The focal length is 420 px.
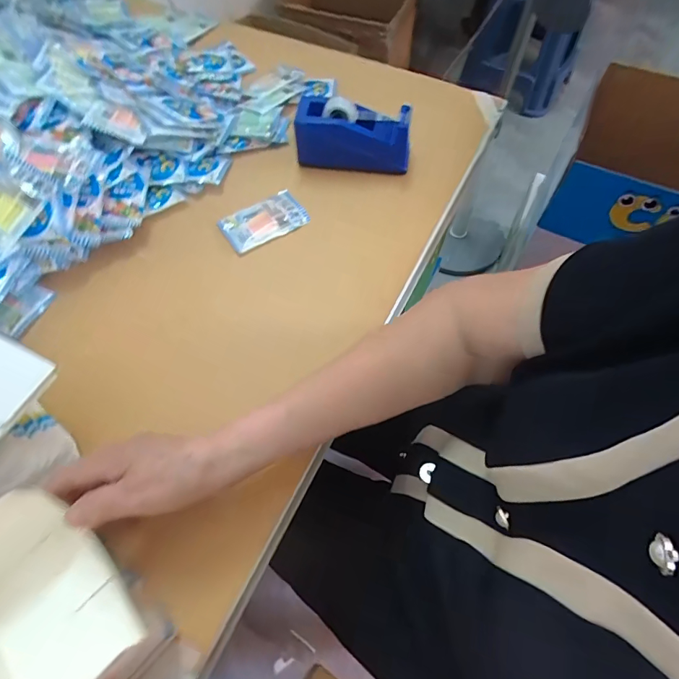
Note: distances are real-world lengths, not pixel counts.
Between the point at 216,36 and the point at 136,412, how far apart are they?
2.316 ft

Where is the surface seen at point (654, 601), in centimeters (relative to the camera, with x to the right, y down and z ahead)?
(14.5, 12.1, 19.4)

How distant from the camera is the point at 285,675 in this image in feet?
2.745

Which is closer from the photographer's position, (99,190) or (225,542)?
(225,542)

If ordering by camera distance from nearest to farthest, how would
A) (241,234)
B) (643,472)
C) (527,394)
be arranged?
(643,472), (527,394), (241,234)

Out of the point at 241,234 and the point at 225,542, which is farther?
the point at 241,234

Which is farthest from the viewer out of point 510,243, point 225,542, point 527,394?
point 510,243

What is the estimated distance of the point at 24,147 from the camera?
466mm

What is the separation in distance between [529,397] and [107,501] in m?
0.313

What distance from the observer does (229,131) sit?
1.941ft

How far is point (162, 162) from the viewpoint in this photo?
1.821ft

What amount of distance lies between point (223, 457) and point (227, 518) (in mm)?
131

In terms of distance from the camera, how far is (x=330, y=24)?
1.197 meters

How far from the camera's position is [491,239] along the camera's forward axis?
1323mm

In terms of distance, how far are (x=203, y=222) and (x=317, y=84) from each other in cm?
31.9

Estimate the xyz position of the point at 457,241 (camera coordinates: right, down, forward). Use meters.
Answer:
(0.359, -0.298, 1.277)

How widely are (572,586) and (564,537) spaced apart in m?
0.025

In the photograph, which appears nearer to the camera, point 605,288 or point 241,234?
point 605,288

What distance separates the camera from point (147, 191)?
53.9cm

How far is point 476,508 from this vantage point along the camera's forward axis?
13.62 inches

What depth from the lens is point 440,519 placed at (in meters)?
0.357

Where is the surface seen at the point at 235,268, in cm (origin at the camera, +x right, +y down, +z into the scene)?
(-12.4, -8.5, 50.0)

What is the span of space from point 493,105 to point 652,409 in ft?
1.918
